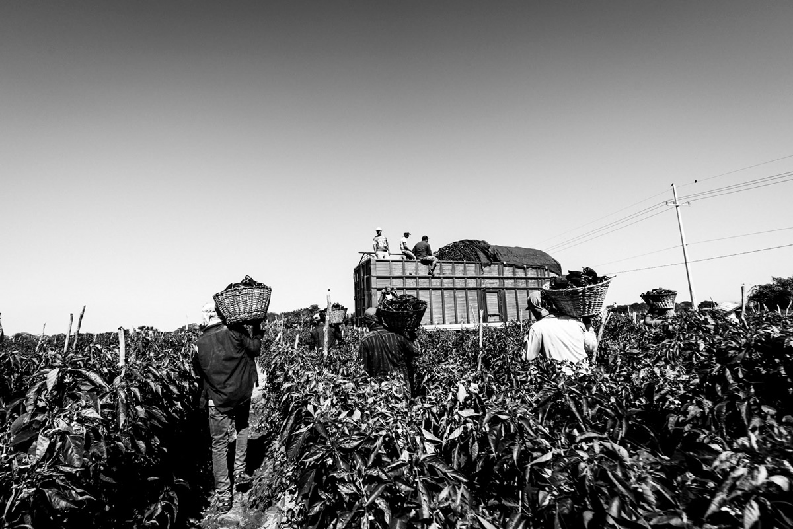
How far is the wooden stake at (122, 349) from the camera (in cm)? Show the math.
Endpoints: (121, 327), (121, 367)
Physical size ≈ 40.3 cm
Size in pixels = 367 - 327 = 40 px
Focal length ≈ 390 px
Distance from the camera = focal length × physical size / size in pixels = 390 × 40.3 / 40 = 392.9 cm
